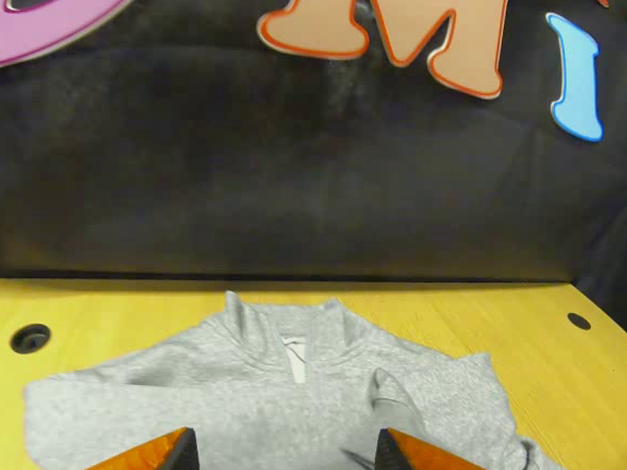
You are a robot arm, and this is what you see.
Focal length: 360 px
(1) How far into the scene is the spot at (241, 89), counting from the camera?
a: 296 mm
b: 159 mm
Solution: a
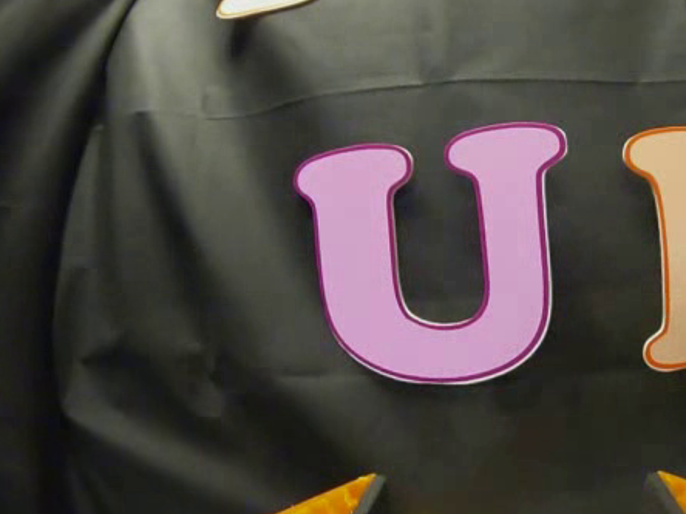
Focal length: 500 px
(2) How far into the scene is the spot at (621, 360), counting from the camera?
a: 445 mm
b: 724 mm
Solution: a
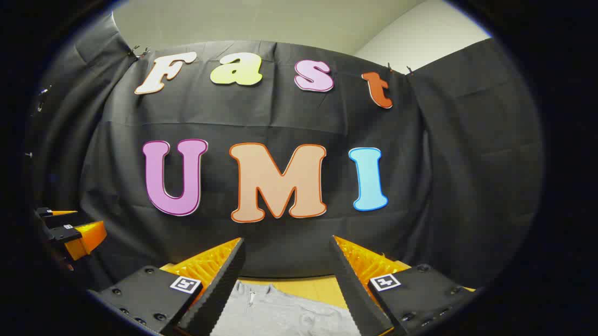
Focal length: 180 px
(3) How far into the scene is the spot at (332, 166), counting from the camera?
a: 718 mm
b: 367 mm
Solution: a
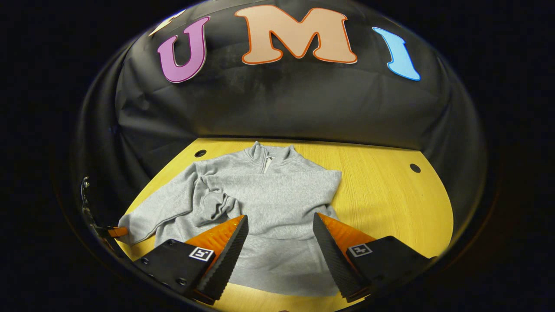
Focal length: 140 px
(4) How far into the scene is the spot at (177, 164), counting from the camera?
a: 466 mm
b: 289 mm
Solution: a
